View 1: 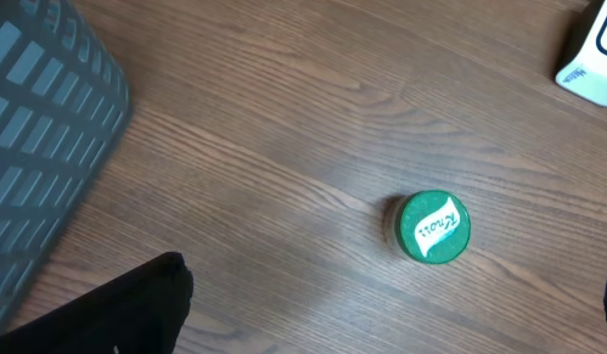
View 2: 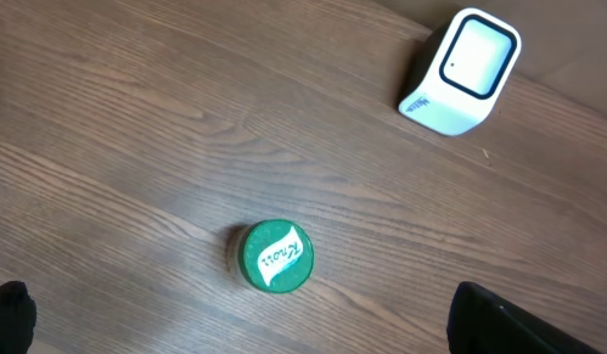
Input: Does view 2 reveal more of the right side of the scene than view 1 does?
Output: yes
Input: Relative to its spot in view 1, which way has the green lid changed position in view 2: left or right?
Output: left
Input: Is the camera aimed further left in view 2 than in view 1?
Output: no
